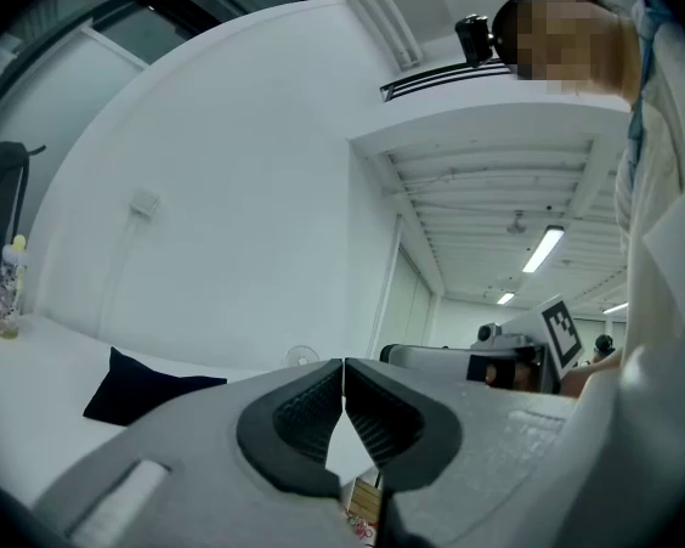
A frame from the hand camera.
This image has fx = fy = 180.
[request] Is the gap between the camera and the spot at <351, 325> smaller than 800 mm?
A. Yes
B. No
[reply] B.
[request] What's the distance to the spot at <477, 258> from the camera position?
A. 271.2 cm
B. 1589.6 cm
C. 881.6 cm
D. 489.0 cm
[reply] A.
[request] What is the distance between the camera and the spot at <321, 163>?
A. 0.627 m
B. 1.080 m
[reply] B.
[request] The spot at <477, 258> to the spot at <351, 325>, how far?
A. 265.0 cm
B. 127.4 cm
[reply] A.
